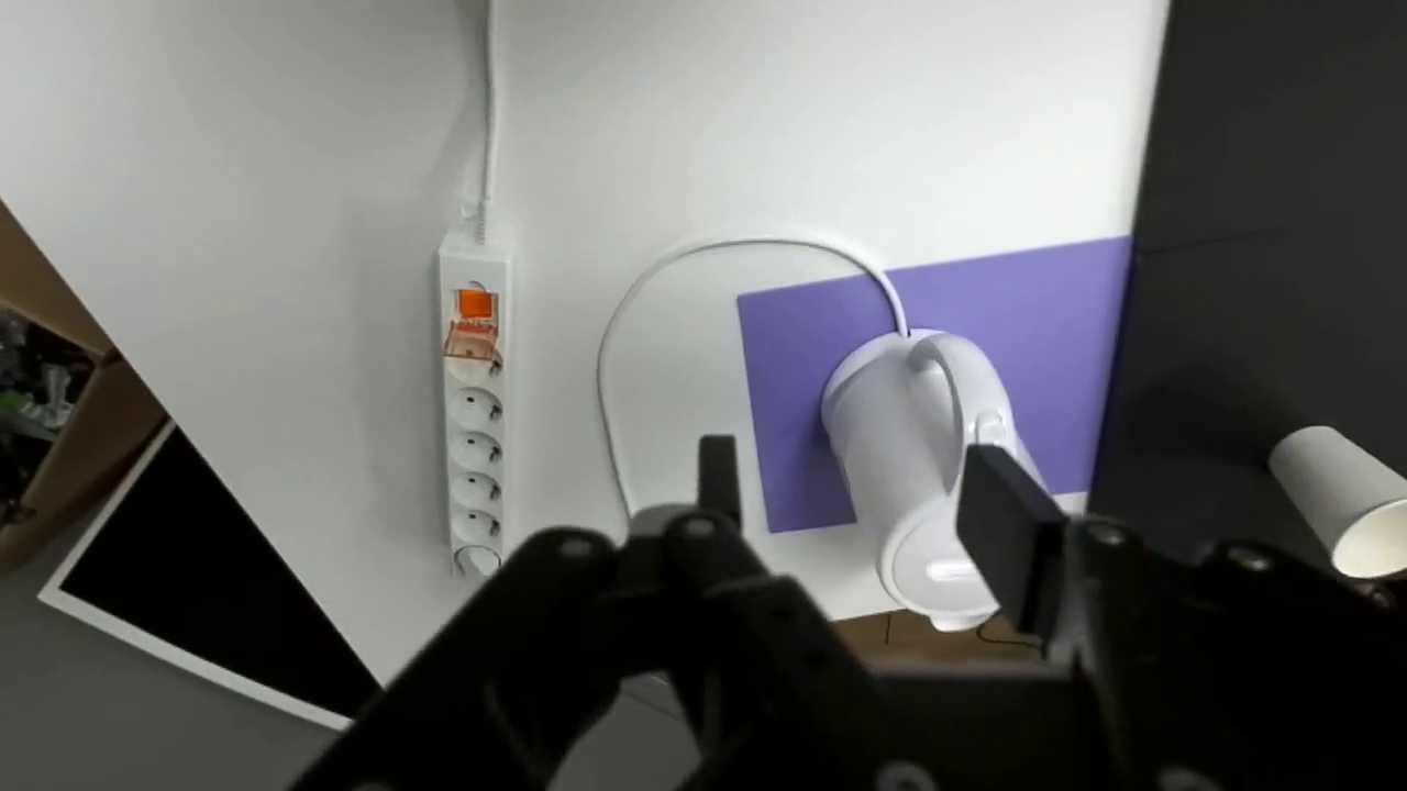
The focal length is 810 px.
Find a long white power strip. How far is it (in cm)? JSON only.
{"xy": [476, 273], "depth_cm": 53.3}
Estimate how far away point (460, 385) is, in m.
0.59
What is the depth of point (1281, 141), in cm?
54.7
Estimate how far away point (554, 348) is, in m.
0.62
